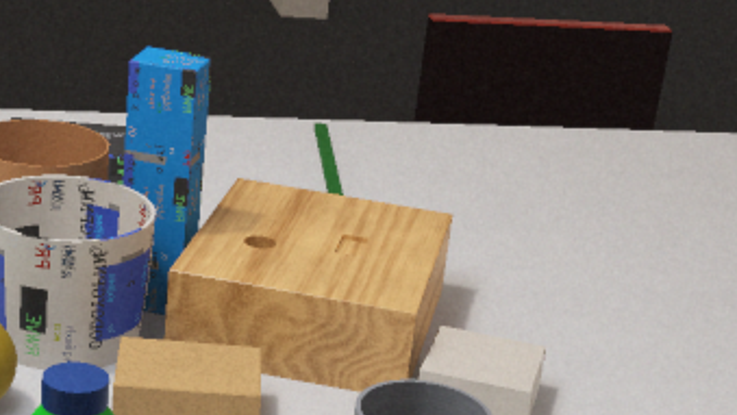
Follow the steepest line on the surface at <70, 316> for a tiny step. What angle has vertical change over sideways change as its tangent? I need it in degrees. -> 85 degrees
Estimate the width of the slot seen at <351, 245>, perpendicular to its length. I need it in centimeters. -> 1.7 cm
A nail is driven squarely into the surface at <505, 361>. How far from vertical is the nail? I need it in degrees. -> 0 degrees
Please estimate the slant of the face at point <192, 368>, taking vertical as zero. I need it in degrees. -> 90 degrees
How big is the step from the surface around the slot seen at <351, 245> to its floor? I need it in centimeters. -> 0.3 cm
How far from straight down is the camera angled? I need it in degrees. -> 69 degrees
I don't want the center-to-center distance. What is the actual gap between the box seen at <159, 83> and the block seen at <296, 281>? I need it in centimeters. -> 0.5 cm
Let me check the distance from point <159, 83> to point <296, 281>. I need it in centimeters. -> 14.5 cm
